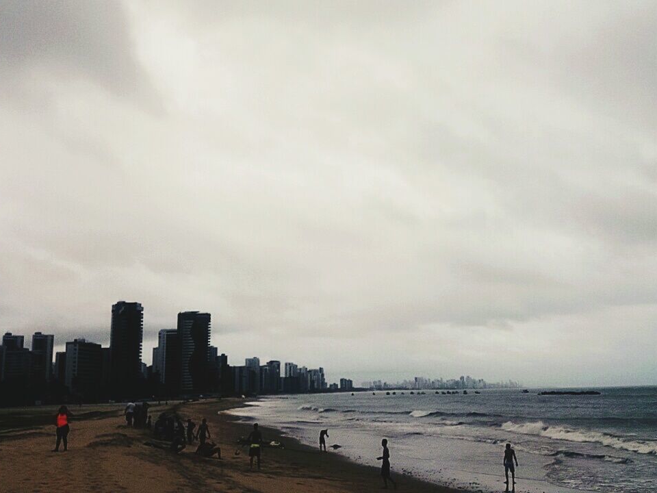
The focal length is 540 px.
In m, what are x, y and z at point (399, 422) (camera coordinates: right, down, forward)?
(10.06, 24.96, 75.84)

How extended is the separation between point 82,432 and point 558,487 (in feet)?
106

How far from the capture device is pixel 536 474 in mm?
30335

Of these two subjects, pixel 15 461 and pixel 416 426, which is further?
pixel 416 426

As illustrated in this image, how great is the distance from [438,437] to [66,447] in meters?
36.9

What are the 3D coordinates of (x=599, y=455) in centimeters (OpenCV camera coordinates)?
(1946, 1503, 3817)

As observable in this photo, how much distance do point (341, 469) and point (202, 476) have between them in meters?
11.0

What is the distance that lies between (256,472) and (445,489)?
9.03 metres

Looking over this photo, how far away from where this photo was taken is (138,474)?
20.6 metres

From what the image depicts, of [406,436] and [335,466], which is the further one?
[406,436]

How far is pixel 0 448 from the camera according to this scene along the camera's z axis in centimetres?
2728

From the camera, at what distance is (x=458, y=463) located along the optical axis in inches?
1356

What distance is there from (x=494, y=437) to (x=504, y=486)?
2844cm

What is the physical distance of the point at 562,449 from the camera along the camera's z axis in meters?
42.1

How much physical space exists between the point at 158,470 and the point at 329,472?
10.5 m

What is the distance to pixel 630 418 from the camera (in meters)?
73.7

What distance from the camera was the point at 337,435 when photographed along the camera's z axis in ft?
188

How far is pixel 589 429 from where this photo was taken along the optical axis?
58.5m

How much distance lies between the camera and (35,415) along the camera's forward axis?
8008 cm

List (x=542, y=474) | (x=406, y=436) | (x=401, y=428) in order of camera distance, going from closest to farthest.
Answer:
(x=542, y=474), (x=406, y=436), (x=401, y=428)

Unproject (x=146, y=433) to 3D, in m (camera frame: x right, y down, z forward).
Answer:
(-13.40, 13.74, 39.88)

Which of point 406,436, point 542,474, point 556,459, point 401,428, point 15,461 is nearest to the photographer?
point 15,461

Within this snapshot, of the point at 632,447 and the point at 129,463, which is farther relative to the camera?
the point at 632,447
